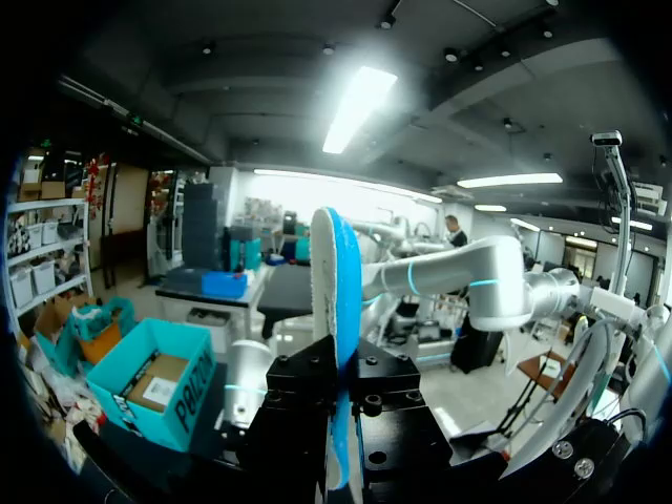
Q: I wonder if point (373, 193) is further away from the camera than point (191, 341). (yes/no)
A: Yes
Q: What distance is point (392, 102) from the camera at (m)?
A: 2.08
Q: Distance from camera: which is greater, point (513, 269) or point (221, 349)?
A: point (221, 349)
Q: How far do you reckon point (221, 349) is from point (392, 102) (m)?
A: 3.03
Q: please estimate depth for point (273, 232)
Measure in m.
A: 5.27
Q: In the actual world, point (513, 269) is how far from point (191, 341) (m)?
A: 0.92
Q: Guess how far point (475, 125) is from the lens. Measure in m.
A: 2.24
